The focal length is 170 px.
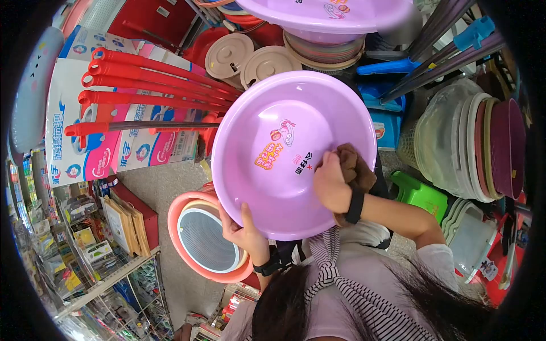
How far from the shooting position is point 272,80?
237 mm

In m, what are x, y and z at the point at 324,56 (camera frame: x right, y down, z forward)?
(0.154, -0.329, 0.416)

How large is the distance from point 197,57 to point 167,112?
45.5 centimetres

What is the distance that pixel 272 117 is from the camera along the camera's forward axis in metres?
0.37

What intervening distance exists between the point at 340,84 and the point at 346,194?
0.19 m

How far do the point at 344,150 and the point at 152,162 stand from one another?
72.1 cm

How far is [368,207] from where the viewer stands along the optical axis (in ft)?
0.84

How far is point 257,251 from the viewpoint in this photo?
0.987 ft

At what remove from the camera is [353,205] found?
264 mm

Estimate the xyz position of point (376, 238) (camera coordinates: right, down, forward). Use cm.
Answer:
(26.4, 17.6, 35.3)

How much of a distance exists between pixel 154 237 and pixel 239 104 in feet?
4.59

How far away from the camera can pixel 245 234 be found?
29.3 cm

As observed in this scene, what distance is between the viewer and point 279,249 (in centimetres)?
34.3

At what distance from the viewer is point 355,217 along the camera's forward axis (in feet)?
0.86

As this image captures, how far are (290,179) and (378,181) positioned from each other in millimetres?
254

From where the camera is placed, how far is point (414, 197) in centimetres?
47.5

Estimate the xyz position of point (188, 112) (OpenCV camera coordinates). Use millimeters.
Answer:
(-389, -264, 724)

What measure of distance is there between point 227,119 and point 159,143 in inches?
20.78
